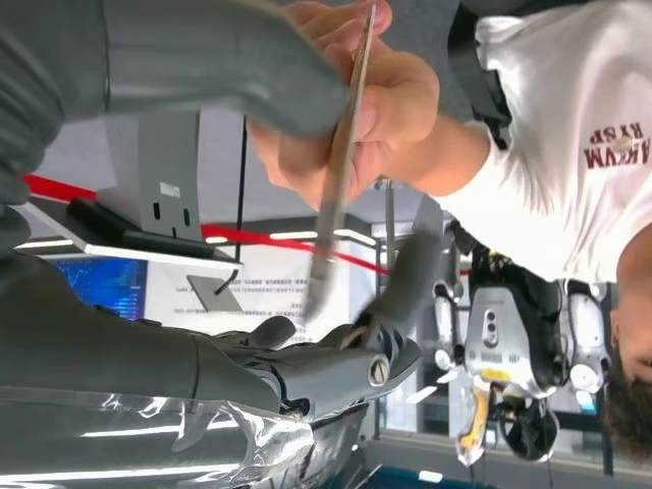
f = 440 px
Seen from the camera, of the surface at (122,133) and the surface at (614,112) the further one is the surface at (122,133).
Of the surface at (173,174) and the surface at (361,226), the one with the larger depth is the surface at (361,226).
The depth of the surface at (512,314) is one hundred forty-seven centimetres.
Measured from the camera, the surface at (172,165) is one hundred ten centimetres away.
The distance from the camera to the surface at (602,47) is sixty-four centimetres.
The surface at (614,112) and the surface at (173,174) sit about ninety-three centimetres from each other.
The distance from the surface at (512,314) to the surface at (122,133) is one hundred twenty-nine centimetres.
